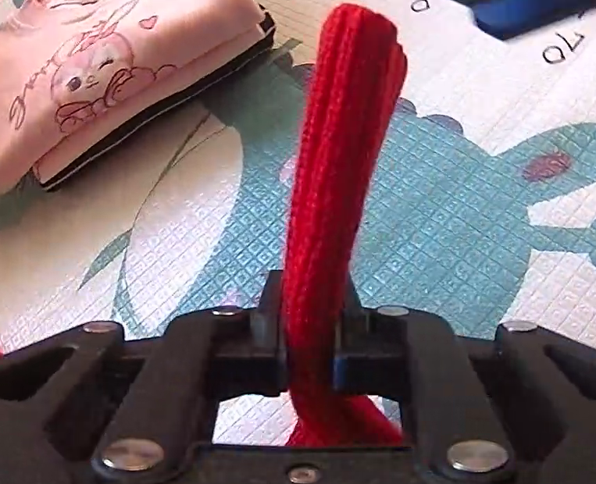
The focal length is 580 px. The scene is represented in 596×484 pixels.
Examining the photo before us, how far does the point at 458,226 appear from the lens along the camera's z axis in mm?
248

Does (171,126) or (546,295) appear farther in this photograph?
(171,126)

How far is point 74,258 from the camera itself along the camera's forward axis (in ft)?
1.089

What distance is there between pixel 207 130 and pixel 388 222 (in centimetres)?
14.2

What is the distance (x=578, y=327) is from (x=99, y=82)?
273 mm

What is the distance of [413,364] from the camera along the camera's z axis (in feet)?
0.283

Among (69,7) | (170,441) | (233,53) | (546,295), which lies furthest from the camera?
(69,7)

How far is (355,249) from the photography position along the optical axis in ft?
0.861

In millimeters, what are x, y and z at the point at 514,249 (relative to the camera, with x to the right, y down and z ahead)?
(90, 5, 232)

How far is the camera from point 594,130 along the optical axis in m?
0.244

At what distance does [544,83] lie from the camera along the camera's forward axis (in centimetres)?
27.0

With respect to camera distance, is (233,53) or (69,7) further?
(69,7)

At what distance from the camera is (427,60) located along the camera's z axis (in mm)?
310

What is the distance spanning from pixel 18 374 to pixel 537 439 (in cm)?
7.7

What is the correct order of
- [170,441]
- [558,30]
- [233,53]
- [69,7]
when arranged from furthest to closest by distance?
[69,7]
[233,53]
[558,30]
[170,441]

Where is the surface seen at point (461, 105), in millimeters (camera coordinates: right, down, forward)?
(84, -68, 283)

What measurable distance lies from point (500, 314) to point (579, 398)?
15.5 centimetres

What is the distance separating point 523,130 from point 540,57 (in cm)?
5.2

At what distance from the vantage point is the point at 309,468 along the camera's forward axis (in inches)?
2.52

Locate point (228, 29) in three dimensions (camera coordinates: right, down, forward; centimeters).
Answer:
(-3.9, -11.7, 30.7)

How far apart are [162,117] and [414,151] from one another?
0.178 m

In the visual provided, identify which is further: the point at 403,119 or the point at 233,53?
the point at 233,53

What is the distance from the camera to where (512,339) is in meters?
0.093
